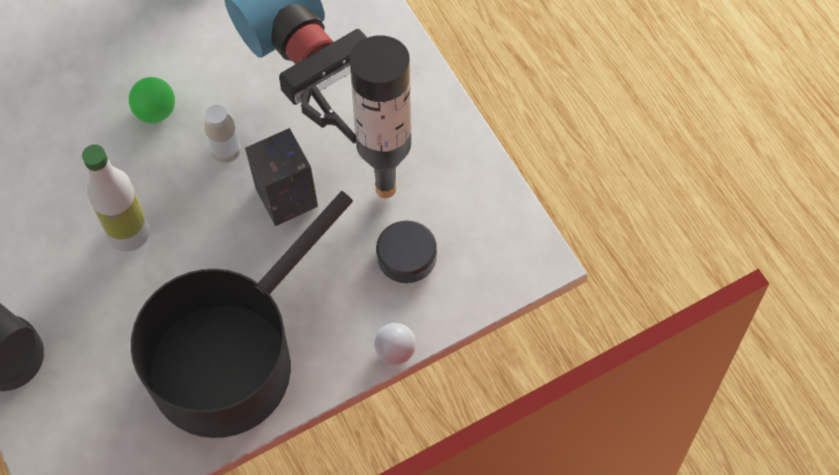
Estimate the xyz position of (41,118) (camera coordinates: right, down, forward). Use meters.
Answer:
(-0.562, -0.177, 2.184)

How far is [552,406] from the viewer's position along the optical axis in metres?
1.489

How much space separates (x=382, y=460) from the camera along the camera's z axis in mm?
2600

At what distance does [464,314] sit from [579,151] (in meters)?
0.903

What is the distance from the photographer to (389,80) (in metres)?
1.832

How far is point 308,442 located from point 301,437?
0.051 ft

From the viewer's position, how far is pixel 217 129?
2.069m

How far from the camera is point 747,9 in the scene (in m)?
2.995

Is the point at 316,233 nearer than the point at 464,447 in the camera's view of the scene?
No

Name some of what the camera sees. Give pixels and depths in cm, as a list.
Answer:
- bottle [115, 202]: 195.9 cm

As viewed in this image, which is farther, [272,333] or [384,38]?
[272,333]

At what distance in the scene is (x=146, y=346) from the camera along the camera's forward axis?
1976 millimetres

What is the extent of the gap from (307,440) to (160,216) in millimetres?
665

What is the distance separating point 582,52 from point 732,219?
0.461 metres

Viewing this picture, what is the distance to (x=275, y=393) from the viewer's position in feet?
6.358

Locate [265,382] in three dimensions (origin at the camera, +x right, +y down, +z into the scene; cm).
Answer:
(-19.6, 18.5, 187.6)

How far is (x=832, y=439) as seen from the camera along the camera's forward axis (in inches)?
102.40

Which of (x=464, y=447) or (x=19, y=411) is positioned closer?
(x=464, y=447)
